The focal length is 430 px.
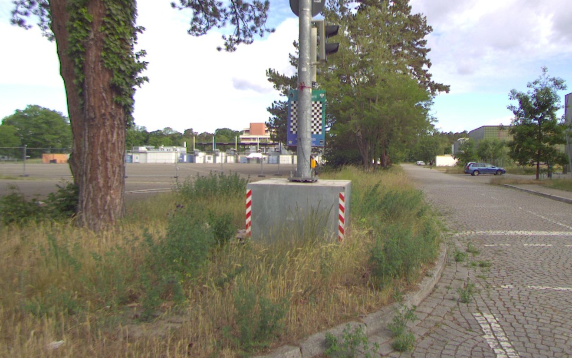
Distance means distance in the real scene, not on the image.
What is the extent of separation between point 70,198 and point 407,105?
27.3 meters

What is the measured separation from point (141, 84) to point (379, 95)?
28953 mm

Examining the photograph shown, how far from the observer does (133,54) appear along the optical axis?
7087mm

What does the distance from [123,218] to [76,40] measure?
2.63 m

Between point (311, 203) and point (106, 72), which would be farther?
point (106, 72)

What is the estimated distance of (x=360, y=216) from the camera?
6.54 metres

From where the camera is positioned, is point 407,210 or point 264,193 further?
point 407,210

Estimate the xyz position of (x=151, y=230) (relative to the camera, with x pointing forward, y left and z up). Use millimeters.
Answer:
(6590, 1985, -724)

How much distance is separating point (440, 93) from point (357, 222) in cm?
4351

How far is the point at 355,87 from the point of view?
35.8m

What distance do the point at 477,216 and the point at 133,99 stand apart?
9.22 m

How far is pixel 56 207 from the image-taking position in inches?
306

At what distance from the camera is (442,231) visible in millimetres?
9192

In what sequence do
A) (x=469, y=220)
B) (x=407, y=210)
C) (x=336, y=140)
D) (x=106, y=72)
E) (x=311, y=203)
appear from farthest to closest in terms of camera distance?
(x=336, y=140) > (x=469, y=220) > (x=407, y=210) > (x=106, y=72) > (x=311, y=203)

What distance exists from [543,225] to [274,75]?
1532 inches

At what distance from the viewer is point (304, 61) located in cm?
644

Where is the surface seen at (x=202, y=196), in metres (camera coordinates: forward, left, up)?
(10.12, 1.91, -0.38)

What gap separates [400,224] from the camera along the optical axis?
6750 millimetres

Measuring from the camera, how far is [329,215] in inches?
232

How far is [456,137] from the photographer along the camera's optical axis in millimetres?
59904

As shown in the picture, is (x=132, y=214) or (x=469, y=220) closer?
(x=132, y=214)

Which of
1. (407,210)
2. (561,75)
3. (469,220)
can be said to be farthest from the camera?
(561,75)

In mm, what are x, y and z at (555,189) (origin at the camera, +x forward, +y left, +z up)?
(21695, -14147, -514)
